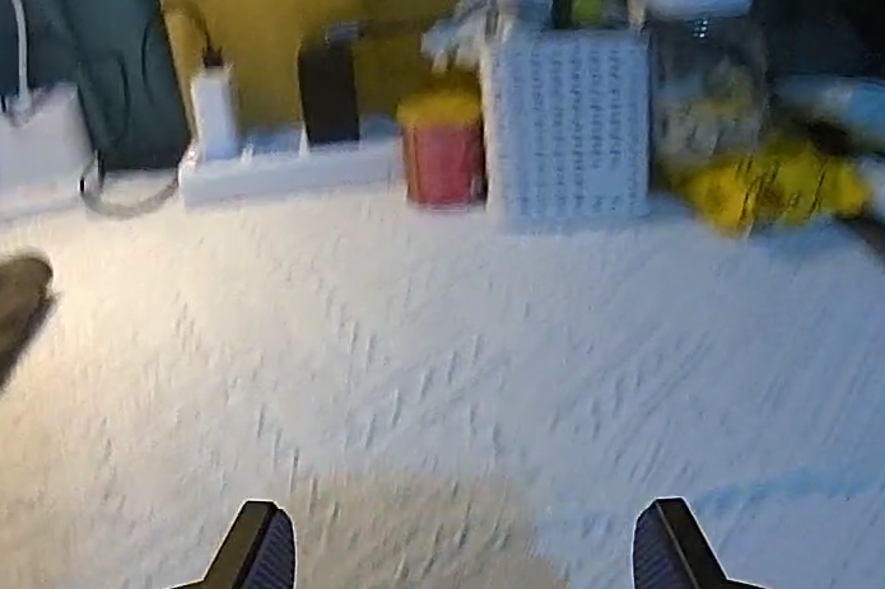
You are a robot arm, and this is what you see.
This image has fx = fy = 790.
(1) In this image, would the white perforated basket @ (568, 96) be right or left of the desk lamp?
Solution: Right
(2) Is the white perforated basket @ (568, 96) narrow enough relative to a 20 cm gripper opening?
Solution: Yes
